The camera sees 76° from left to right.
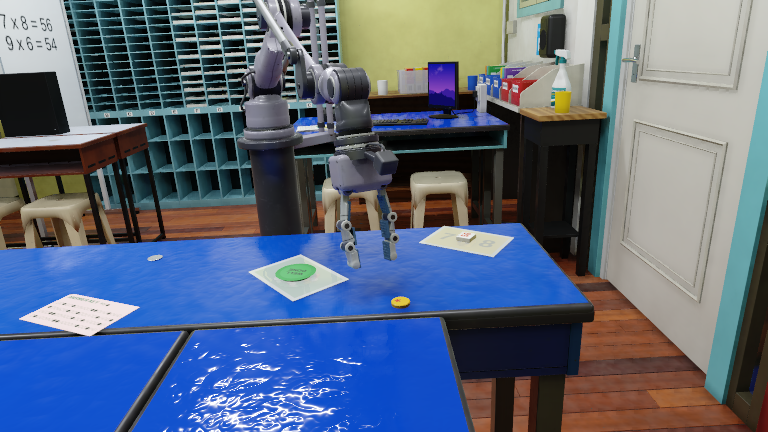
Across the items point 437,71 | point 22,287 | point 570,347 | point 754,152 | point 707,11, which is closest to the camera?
point 570,347

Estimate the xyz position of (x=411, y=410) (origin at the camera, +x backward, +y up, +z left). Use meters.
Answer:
(-0.509, -0.200, -0.028)

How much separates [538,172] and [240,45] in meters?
2.614

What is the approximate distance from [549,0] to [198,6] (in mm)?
2378

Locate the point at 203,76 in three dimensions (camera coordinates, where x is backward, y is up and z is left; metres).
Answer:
(-3.605, 1.015, 1.313)

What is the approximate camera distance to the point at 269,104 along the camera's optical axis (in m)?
1.232

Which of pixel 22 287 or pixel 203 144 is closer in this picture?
pixel 22 287

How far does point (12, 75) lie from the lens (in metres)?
2.604

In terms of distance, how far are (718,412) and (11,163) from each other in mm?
3380

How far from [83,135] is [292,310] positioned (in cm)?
247.4

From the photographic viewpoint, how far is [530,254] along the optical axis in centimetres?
87.2

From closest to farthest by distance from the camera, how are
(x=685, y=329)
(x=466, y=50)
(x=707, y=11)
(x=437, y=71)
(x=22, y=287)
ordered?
1. (x=22, y=287)
2. (x=707, y=11)
3. (x=685, y=329)
4. (x=437, y=71)
5. (x=466, y=50)

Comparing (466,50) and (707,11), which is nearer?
(707,11)

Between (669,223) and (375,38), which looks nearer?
(669,223)

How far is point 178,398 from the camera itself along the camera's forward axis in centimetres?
54.4

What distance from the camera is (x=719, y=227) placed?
158.0cm

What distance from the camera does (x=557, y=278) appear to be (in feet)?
2.555

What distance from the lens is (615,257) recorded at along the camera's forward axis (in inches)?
90.27

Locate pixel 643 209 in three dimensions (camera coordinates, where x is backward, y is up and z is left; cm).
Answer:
(-202.9, 2.7, -106.2)

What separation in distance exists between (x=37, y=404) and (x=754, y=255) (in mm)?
1663

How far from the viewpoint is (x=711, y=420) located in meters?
1.494

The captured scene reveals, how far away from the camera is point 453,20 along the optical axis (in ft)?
12.497

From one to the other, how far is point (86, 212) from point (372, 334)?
12.754ft
